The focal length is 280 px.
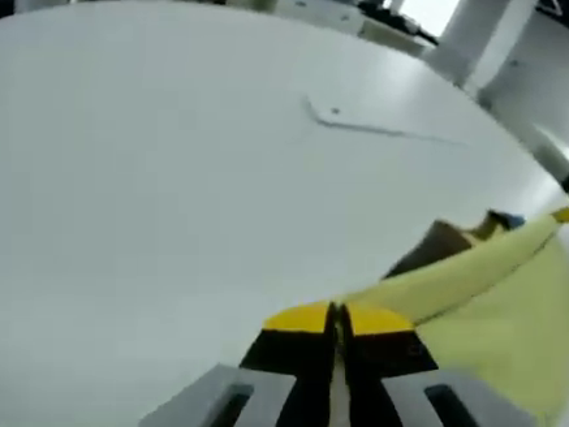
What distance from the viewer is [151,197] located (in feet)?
0.53

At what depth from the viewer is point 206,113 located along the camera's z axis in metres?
0.23

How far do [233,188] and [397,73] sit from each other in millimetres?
578

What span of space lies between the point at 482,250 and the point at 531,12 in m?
5.01

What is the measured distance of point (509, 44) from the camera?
2506mm

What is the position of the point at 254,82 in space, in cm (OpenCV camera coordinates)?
(-4.0, -15.3, 30.3)

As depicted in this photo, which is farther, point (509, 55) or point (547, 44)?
point (509, 55)

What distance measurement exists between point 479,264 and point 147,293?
0.21 metres

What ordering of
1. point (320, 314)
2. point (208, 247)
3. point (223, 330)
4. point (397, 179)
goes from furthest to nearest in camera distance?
1. point (397, 179)
2. point (208, 247)
3. point (223, 330)
4. point (320, 314)

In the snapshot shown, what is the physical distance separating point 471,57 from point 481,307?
423.9 cm

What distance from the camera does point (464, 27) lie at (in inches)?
108.24

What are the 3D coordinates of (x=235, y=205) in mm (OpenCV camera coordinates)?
(-32, -5, 177)

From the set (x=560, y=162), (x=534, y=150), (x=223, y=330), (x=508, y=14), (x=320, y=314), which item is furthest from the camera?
(x=508, y=14)

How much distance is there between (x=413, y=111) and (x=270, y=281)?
0.39m

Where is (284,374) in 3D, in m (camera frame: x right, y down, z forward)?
(-0.002, 0.045, 0.069)

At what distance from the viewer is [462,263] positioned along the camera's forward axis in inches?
6.22

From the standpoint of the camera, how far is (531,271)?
7.37 inches

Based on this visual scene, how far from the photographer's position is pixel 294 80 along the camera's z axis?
1.113 ft

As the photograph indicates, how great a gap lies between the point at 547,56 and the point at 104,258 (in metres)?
5.20

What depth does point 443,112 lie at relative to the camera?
0.47 meters

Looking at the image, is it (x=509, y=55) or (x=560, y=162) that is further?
(x=509, y=55)

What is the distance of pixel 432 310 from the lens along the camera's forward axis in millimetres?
136

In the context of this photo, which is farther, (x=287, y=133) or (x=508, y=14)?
(x=508, y=14)
